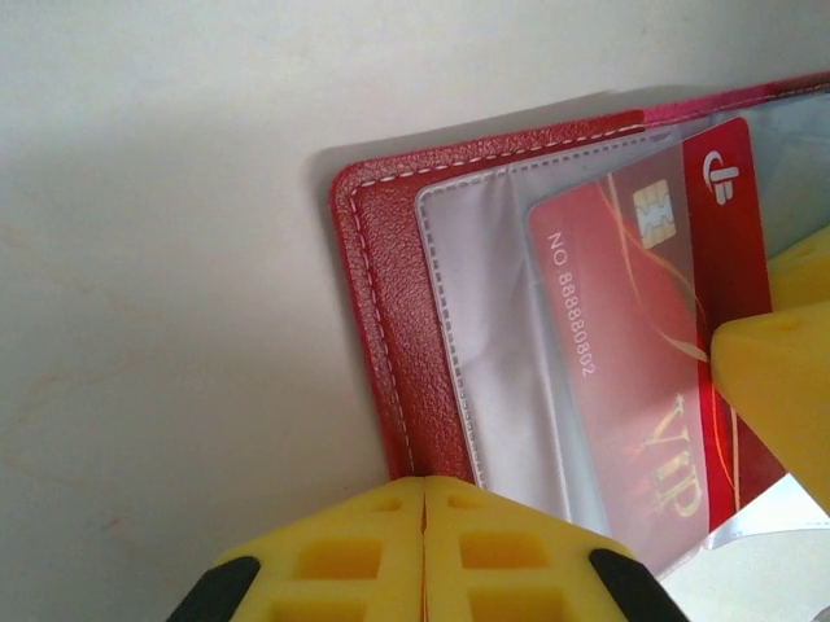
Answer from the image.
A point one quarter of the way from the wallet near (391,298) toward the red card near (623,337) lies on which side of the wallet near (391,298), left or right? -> Right
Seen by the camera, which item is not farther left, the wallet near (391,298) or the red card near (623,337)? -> The red card
